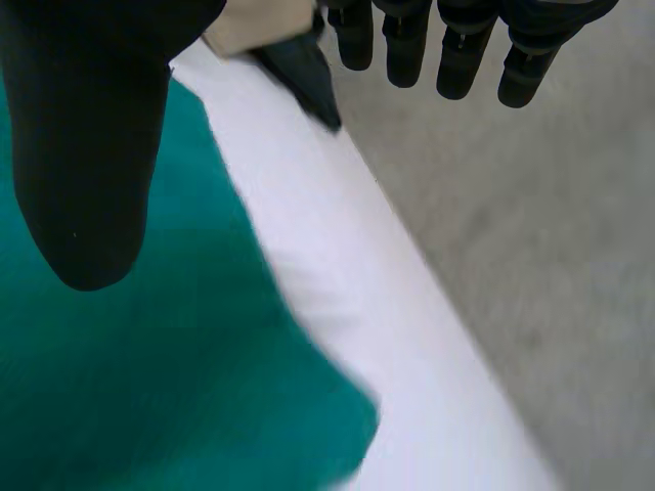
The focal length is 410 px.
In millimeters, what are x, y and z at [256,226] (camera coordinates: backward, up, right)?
(-326, 13, -55)

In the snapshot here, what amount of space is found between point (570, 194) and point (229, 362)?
526 millimetres

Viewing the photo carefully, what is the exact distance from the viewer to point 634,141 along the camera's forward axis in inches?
20.24

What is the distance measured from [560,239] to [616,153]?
0.13 meters

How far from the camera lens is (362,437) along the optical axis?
268mm

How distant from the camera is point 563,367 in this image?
52.8cm

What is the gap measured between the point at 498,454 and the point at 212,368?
36.6 cm

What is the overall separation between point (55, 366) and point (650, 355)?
599mm

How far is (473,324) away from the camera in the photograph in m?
0.60

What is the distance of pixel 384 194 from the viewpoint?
707 mm

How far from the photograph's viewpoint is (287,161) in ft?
1.49

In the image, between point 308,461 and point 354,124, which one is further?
point 354,124

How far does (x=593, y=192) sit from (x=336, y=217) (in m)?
0.35

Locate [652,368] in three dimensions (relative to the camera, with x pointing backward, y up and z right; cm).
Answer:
(-47.7, -15.1, 39.2)

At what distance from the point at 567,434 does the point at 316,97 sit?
58.6 centimetres

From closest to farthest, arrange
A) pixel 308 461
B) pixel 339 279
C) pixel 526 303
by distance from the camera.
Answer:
pixel 308 461, pixel 339 279, pixel 526 303

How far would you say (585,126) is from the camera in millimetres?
547

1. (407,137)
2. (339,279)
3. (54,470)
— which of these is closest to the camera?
(54,470)

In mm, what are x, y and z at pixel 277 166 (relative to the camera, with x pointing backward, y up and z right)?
(-428, 81, -49)

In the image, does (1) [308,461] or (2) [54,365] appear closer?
(2) [54,365]

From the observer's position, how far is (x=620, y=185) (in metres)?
0.52

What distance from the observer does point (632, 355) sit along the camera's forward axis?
489mm

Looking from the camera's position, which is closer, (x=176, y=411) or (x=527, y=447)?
(x=176, y=411)
